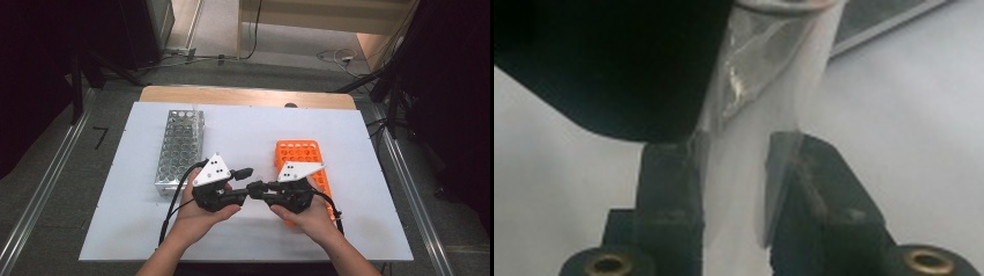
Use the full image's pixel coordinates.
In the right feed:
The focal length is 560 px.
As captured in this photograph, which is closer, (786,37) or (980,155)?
(786,37)

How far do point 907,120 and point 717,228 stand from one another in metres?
0.202

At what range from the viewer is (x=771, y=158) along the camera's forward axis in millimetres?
81

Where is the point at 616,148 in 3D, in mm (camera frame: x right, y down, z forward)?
(-63, 5, 282)

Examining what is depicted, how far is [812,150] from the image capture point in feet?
0.319

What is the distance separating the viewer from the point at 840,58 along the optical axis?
30.8cm

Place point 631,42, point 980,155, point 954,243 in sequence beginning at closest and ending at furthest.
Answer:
1. point 631,42
2. point 954,243
3. point 980,155

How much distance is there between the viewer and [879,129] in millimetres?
272

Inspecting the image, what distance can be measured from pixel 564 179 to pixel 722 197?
20.3 centimetres

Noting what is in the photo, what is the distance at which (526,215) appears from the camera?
0.847 feet

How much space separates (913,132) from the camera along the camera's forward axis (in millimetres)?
269

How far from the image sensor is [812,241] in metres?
0.079

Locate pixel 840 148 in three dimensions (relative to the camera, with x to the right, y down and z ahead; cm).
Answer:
(4.7, 0.5, 26.6)

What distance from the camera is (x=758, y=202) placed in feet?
0.287

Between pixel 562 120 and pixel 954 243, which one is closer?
pixel 954 243

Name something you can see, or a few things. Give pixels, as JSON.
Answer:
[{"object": "clear test tube", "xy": [755, 122]}]

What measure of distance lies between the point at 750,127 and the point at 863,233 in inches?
0.83

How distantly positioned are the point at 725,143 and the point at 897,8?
0.254m
